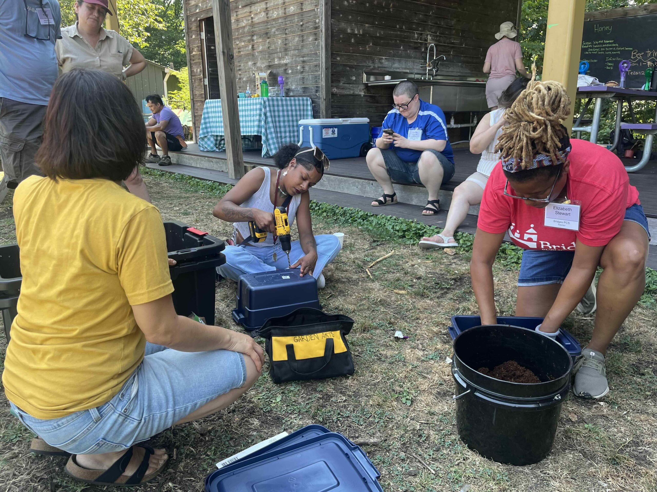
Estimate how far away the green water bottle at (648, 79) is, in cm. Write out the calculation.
Edge pixels: (650, 66), (645, 90)
Physical size ≈ 29.8 cm
Size in pixels = √((650 − 645)² + (90 − 66)²) = 25 px
Focal length ≈ 460 px
Distance from the camera = focal length × physical size ÷ size in pixels = 460 × 29.8 ÷ 25 = 548.3 cm
